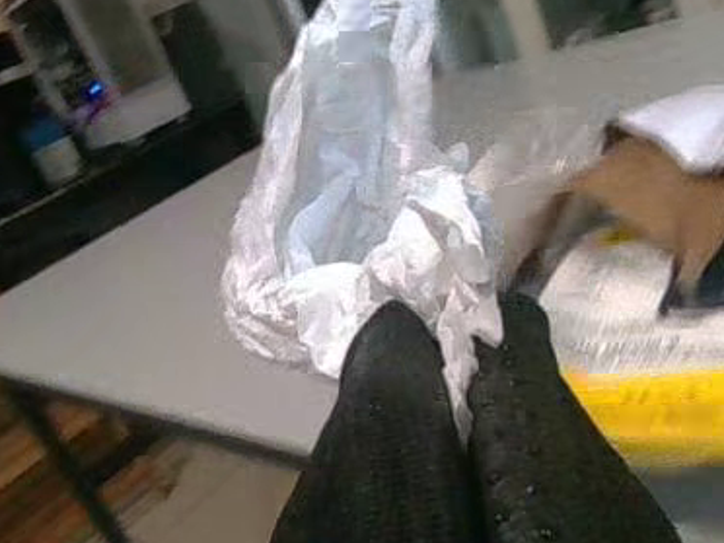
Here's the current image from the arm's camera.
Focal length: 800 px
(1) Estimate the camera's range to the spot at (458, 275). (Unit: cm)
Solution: 9 centimeters
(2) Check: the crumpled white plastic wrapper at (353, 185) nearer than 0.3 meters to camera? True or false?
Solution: true
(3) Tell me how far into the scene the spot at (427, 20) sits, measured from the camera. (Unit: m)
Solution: 0.14 meters
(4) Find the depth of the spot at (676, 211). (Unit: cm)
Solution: 29 centimeters
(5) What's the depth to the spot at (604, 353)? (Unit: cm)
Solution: 26 centimeters
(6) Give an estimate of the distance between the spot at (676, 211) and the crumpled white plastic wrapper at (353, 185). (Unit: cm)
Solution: 19 centimeters
